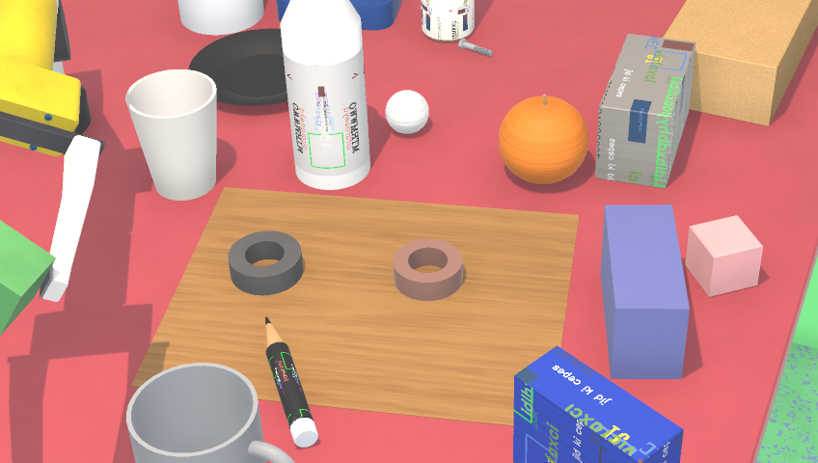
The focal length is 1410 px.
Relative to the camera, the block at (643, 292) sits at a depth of 100.9 cm.
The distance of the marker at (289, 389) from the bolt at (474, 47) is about 51.0 cm.
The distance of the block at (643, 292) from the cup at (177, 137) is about 41.7 cm.
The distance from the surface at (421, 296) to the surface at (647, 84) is 28.2 cm.
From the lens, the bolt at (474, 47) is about 140.4 cm away.
